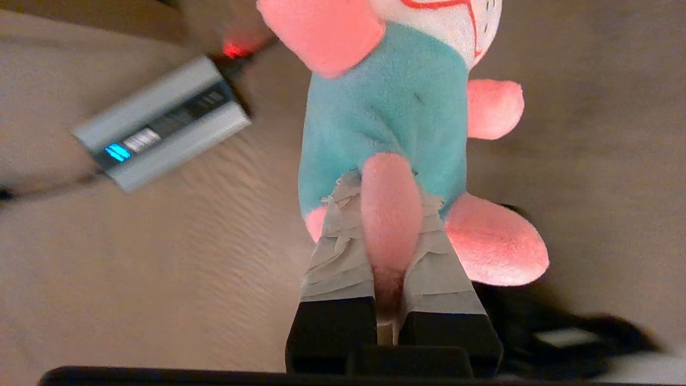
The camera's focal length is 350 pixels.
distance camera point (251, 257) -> Close to 0.649 m.
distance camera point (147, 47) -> Close to 0.515 m.
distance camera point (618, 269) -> Close to 0.766 m.
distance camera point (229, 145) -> Close to 0.579 m.
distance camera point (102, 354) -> Close to 0.685 m.
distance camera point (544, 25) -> Close to 0.585 m.
